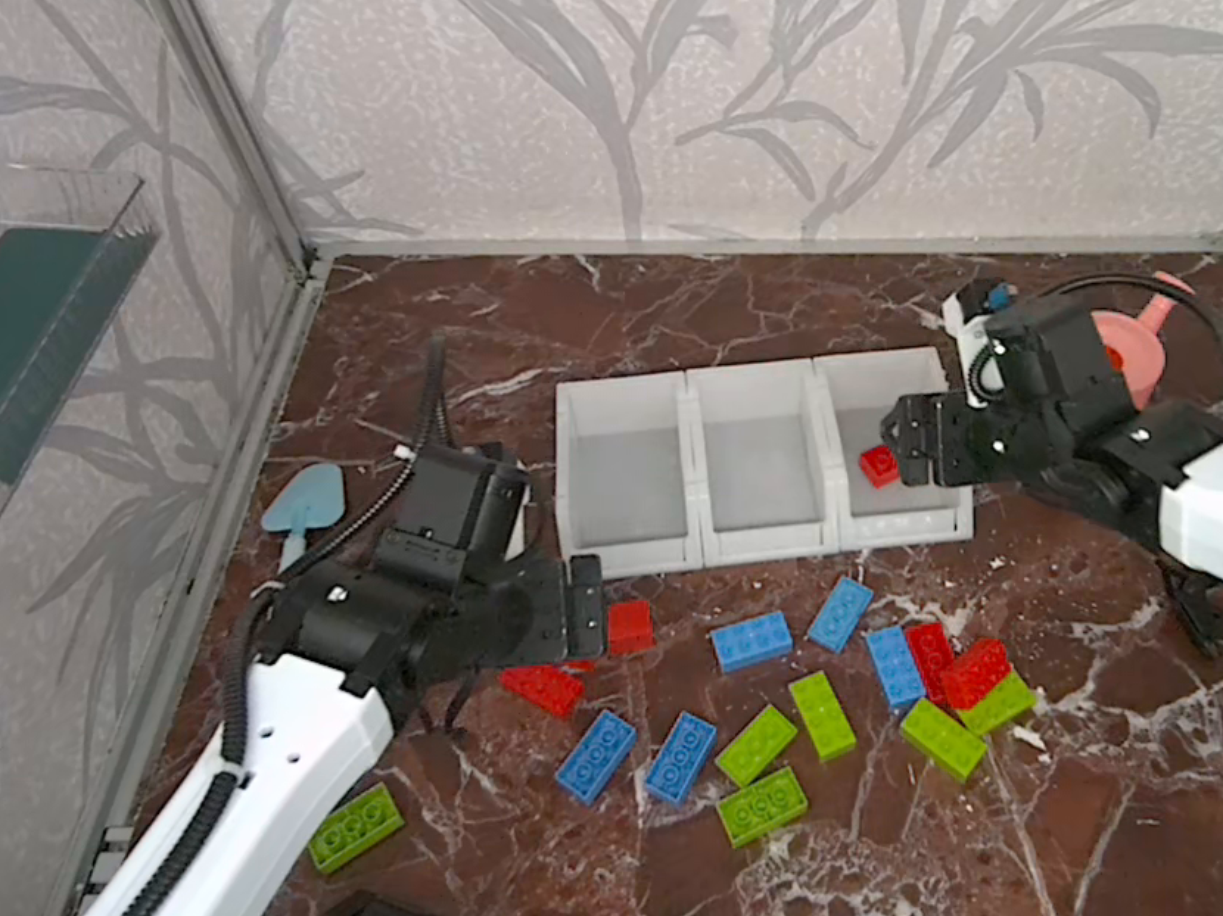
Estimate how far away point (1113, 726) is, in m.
0.890
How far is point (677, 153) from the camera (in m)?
1.182
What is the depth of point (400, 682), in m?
0.529
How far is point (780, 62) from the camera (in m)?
1.092
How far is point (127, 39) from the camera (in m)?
0.969
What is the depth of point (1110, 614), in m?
0.952
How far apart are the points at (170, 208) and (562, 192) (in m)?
0.386
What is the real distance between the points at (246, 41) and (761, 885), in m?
0.901
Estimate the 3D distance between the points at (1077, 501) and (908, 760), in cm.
34.4
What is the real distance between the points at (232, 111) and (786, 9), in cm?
56.4
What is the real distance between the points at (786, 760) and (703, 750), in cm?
6.6
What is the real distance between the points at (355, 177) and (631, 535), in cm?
53.8
